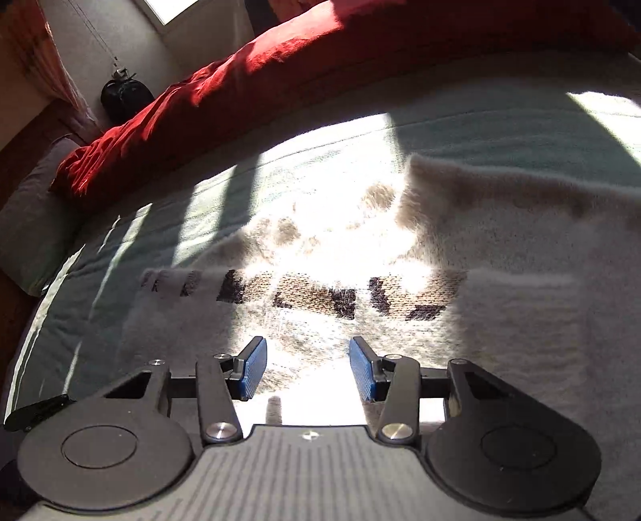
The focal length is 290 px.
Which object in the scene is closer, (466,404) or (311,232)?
(466,404)

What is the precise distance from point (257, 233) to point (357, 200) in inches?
3.45

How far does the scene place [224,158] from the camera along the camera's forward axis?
18.25 inches

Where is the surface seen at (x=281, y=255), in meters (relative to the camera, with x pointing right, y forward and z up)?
(-0.022, 0.222, 0.014)

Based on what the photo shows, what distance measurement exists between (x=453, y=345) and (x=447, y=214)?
83mm

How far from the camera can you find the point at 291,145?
1.200ft

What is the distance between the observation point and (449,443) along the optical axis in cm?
4.9

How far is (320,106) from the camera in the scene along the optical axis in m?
0.407

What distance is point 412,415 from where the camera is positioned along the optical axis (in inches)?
2.47

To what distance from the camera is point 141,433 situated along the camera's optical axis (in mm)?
50

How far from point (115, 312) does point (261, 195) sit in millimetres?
257

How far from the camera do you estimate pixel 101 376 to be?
28.3cm

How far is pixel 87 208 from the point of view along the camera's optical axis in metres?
0.782

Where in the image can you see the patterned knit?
(320, 297)

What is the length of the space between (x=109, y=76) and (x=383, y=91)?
188.4 centimetres

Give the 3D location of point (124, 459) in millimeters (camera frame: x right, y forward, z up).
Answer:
(-36, 41, -36)

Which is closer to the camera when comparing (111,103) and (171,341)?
(171,341)

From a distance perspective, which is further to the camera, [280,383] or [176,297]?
[176,297]
